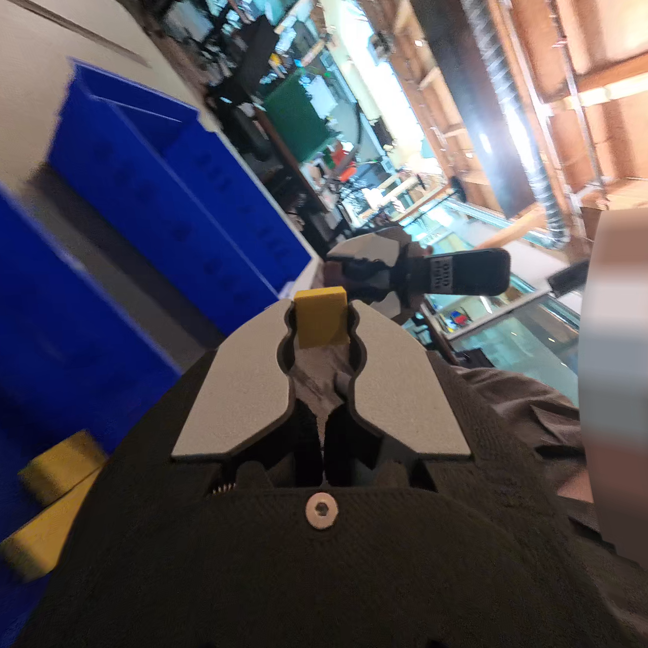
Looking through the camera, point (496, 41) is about 272.7 cm away.
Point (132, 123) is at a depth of 32.7 cm.
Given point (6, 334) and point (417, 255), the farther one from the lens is point (417, 255).
